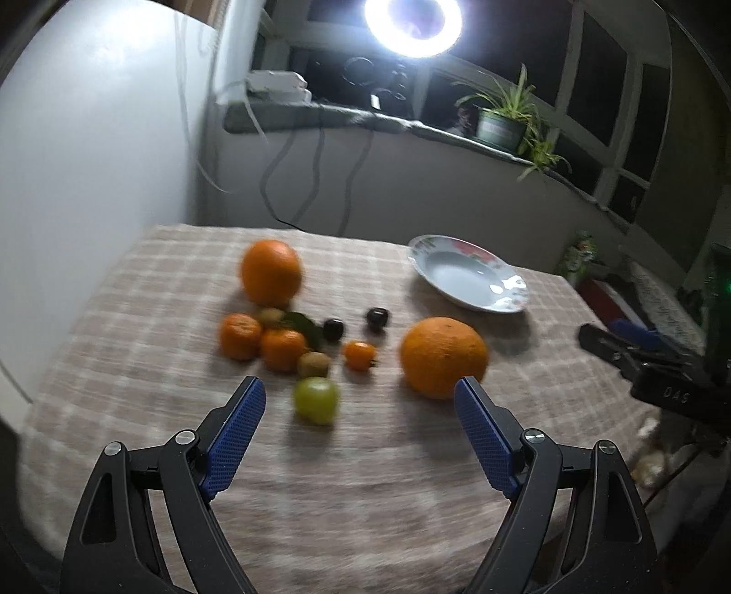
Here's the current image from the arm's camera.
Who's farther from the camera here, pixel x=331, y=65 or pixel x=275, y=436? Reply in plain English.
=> Pixel x=331, y=65 is the more distant one.
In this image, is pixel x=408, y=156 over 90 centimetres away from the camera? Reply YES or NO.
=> NO.
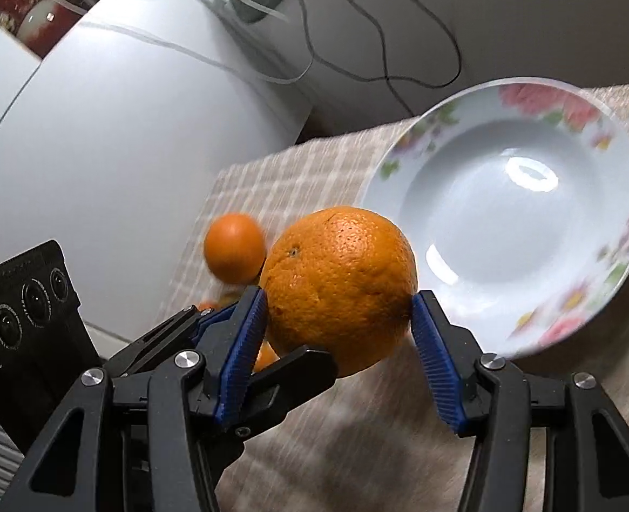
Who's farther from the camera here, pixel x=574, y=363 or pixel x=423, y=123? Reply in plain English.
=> Pixel x=423, y=123 is the more distant one.
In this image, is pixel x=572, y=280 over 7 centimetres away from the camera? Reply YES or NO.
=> YES.
